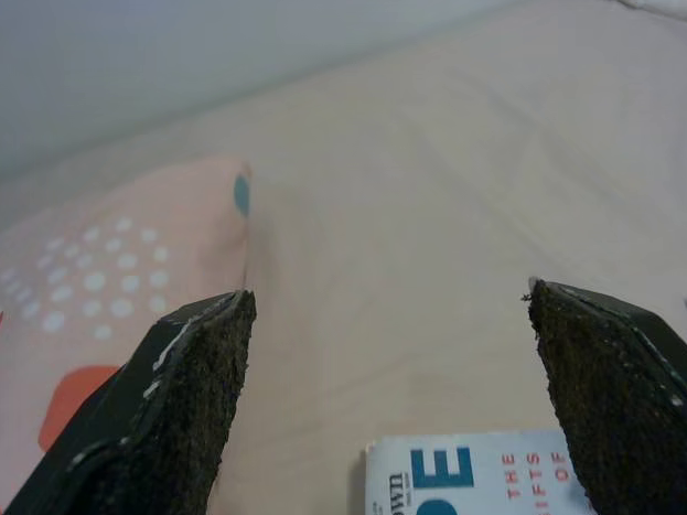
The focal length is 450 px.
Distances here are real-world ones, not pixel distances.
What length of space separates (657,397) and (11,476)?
0.925ft

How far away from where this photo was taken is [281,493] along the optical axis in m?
0.33

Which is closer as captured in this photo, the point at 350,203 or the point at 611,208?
the point at 611,208

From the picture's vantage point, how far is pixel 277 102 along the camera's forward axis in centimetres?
79.8

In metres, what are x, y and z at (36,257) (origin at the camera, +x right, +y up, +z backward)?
(-0.232, 0.000, -0.343)

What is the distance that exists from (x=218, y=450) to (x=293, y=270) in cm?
38.6

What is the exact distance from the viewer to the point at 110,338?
289 millimetres

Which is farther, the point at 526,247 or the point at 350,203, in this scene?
the point at 350,203

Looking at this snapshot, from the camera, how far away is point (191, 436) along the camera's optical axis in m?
0.07

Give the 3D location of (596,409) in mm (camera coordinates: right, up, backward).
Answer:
(44, -27, -77)

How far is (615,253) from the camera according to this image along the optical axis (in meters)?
0.41

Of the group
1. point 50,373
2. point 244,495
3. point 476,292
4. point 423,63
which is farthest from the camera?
point 423,63

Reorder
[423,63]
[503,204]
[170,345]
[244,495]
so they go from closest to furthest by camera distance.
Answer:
[170,345] → [244,495] → [503,204] → [423,63]

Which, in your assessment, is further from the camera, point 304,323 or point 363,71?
point 363,71

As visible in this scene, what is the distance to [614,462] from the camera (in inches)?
2.83

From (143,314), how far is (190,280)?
47 mm

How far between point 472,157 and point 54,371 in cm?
47.2

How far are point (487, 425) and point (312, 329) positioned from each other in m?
0.17

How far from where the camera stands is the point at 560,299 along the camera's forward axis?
9.2 cm

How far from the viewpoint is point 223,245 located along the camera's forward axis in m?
0.39

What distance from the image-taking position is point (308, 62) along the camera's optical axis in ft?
2.78

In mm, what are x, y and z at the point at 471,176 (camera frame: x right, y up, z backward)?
(149, 93, -524)

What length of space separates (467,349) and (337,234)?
192 mm
